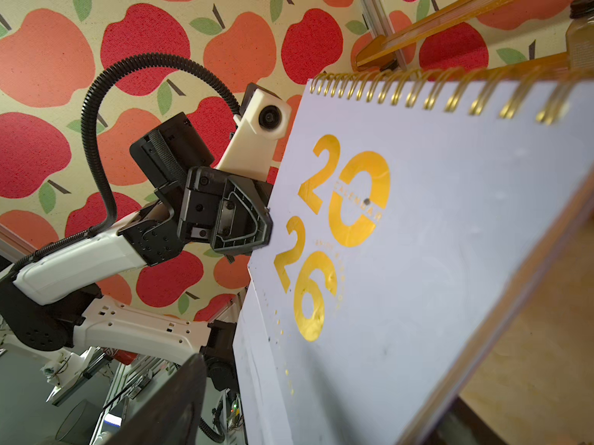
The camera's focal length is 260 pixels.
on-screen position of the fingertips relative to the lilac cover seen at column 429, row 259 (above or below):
Below.
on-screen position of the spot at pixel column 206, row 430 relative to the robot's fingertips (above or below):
Below.
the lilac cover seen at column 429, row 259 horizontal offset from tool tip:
0.03 metres to the right.
